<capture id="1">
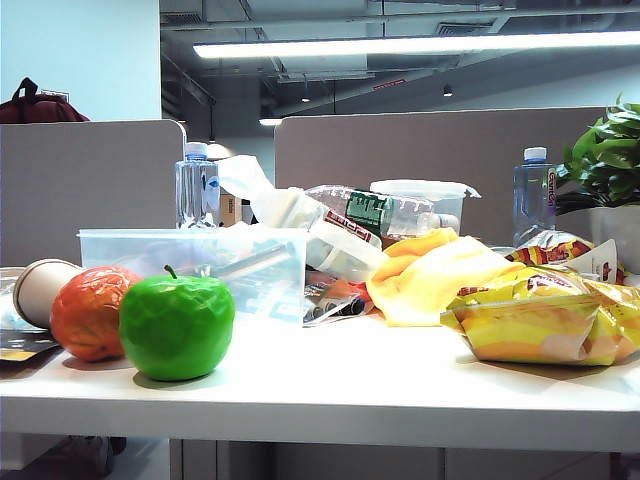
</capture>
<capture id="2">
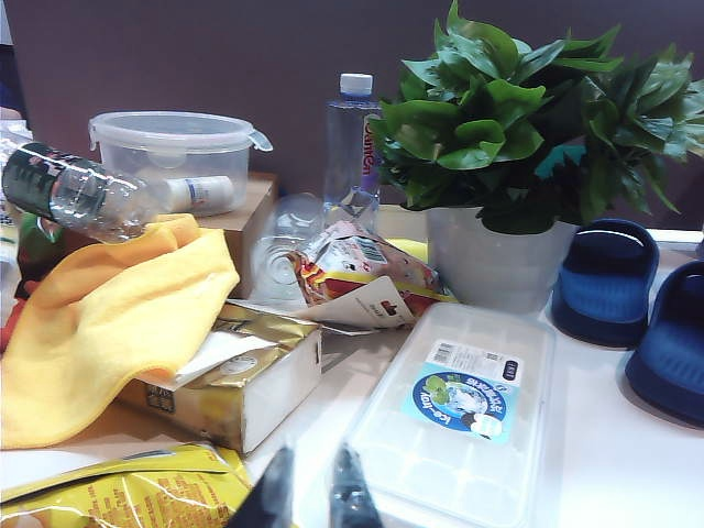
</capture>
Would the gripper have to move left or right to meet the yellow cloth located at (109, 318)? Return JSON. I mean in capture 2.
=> {"result": "left"}
